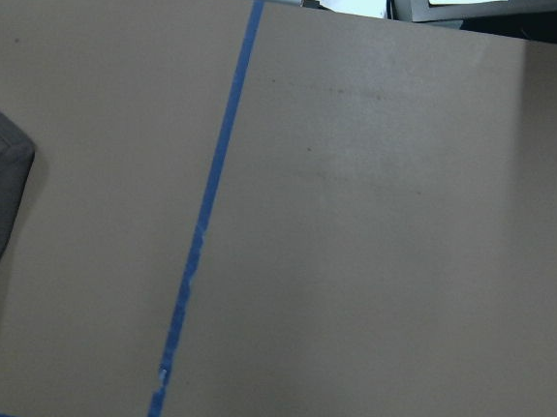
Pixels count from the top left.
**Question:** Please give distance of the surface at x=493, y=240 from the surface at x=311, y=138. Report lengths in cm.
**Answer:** 17.5 centimeters.

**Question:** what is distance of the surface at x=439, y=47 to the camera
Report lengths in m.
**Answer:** 0.404 meters.

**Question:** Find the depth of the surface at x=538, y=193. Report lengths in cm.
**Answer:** 37.2 centimeters.

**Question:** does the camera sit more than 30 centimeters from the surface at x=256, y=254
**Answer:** Yes.

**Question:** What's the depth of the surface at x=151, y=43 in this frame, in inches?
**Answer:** 16.6 inches.

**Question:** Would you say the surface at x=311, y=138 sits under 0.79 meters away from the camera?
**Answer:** Yes.

